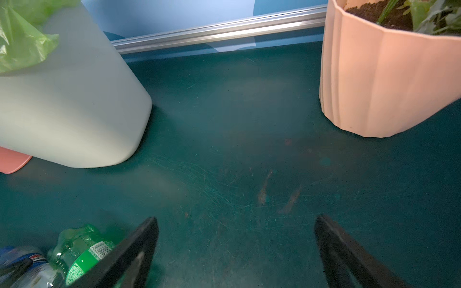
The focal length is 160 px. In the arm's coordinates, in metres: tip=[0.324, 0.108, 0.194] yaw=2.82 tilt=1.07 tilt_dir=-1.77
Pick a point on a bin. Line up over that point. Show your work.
Bin: pixel (74, 99)
Going straight down, the gripper lands at: (256, 239)
Offset right in the picture ~ -0.244 m
Offset up in the picture ~ 0.167 m
Picture right, in the arm's axes = (cos(yaw), sin(yaw)) = (cos(2.82), sin(2.82)) = (-0.949, 0.316)
Picture up, in the arm's axes = (-sin(yaw), cos(yaw)) = (-0.316, -0.949)
Move = offset right * picture right + offset up * picture up = -0.244 * (-0.949, 0.316) + 0.167 * (-0.316, -0.949) = (0.179, -0.236) m
New position = tip + move = (0.324, 0.108) + (0.179, -0.236) = (0.503, -0.128) m
Distance to move = sqrt(0.179**2 + (-0.236)**2) = 0.296 m
Lined up before the move (within 0.02 m)? 0.296 >= 0.02, so no
